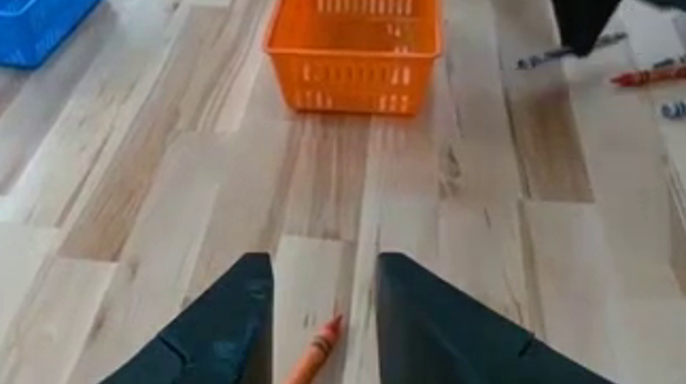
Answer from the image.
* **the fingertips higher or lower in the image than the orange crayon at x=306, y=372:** higher
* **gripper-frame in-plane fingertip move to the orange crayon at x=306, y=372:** 0.3 in right, 5.7 in down
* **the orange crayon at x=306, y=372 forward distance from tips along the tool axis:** 6.9 in
